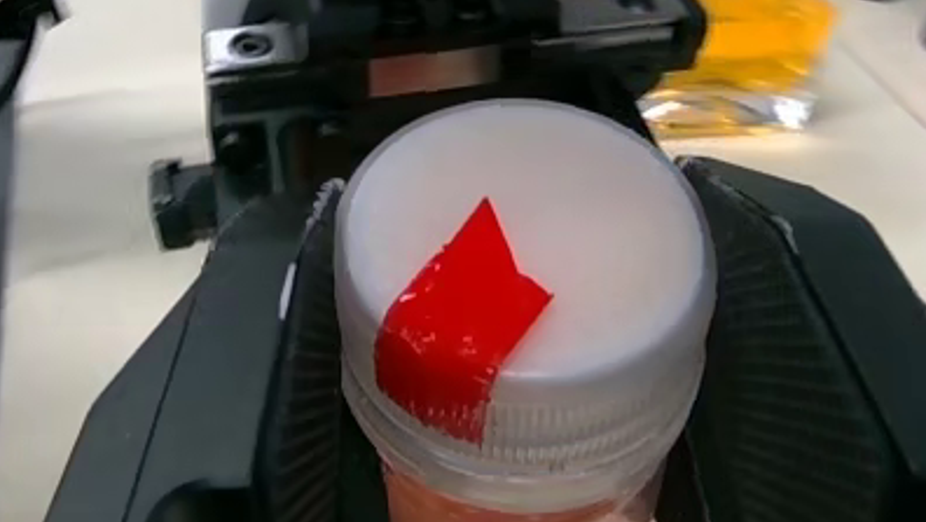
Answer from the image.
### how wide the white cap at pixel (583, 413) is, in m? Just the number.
0.032

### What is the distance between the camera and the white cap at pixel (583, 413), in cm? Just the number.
7.4

